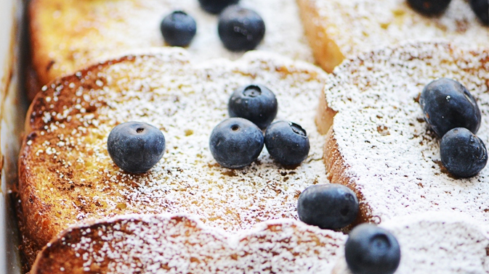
* **the blueberry near 328,206 grasp width:** 0.7 inches
* **the blueberry near 328,206 distance to camera:** 14.9 inches
